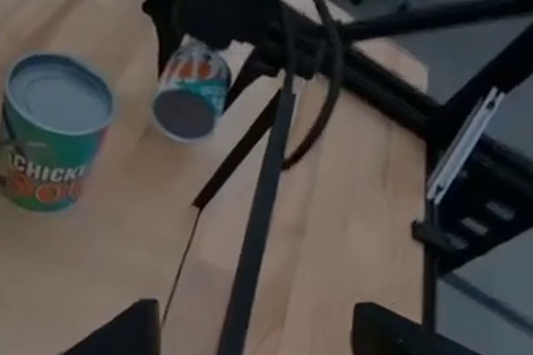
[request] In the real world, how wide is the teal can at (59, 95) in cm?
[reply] 6.1 centimetres.
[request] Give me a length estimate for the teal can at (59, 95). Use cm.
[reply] 10.1 centimetres.
